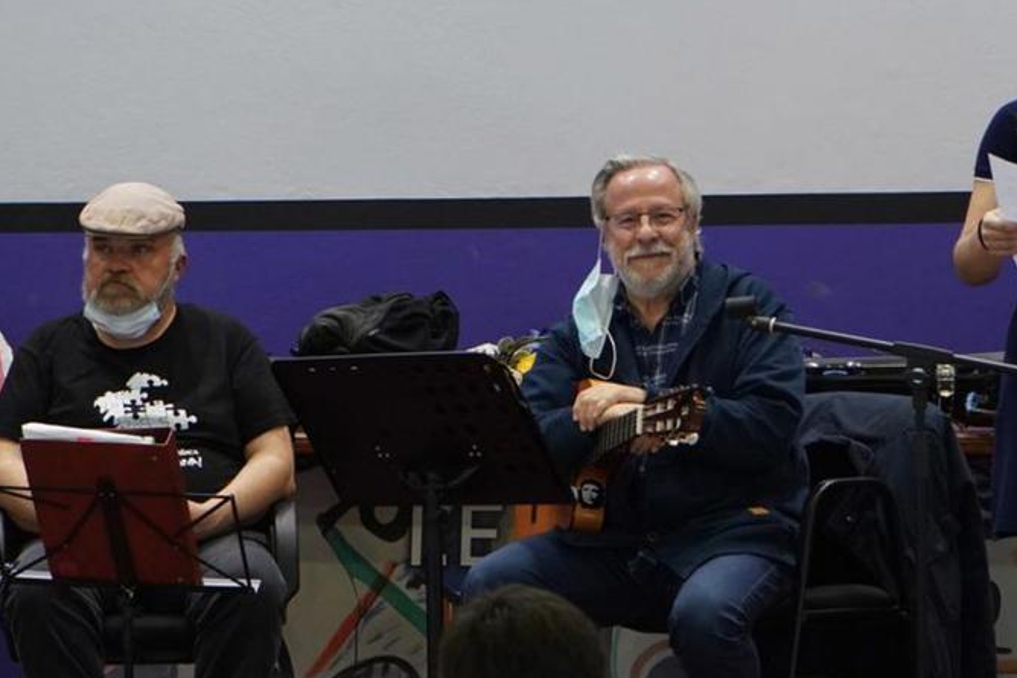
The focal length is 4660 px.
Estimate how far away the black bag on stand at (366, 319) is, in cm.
1062.5
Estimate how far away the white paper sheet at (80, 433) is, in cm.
830.5
